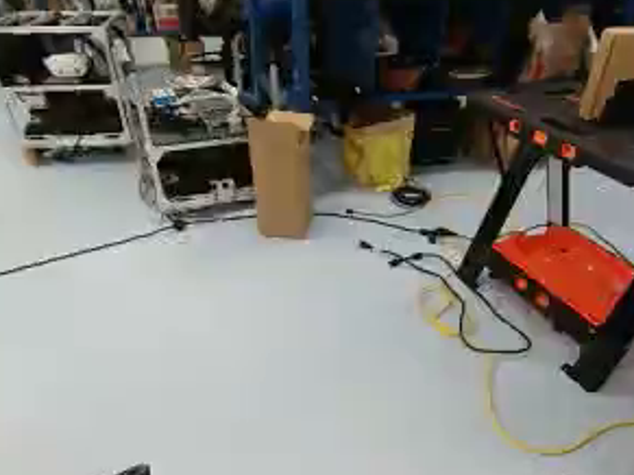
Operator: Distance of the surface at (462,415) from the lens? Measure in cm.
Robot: 136.2 centimeters or so.
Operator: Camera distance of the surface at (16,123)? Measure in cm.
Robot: Maybe 349.8 centimeters.
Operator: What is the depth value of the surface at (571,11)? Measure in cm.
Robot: The camera is 269.5 centimeters from the surface at (571,11).
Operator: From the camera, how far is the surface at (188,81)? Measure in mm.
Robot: 3037 millimeters or so.
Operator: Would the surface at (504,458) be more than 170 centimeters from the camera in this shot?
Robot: no
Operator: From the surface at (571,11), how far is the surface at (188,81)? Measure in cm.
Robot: It's about 191.1 centimeters.
